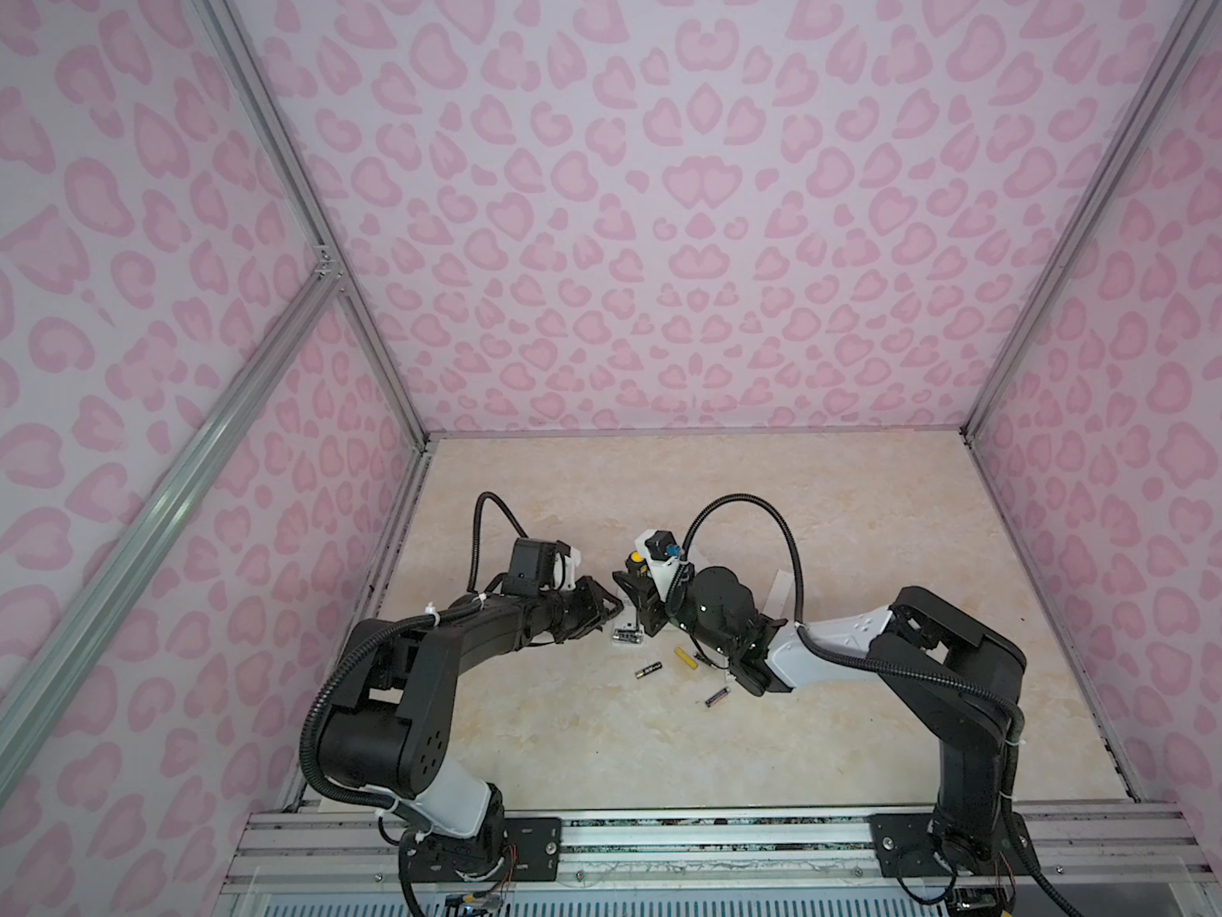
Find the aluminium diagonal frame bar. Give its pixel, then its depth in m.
(79, 626), 0.525 m
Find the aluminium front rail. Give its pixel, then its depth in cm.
(657, 854), 75.9 cm
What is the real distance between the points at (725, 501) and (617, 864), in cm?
48.3
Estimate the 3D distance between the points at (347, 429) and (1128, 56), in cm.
128.6
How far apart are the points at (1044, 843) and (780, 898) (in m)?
0.362
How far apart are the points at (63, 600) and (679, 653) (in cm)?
71.4
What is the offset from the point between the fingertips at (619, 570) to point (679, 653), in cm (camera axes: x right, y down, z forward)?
9.1, 14.2, 6.1
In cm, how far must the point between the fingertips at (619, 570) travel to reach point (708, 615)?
20.2
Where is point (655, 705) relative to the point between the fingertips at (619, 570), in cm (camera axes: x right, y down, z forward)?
5.4, 20.6, 1.4
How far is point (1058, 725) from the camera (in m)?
0.858
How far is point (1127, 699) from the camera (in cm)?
87.4
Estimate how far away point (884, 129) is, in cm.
83.4
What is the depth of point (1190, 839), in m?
0.766
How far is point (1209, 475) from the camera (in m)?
0.744
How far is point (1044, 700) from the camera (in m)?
0.877
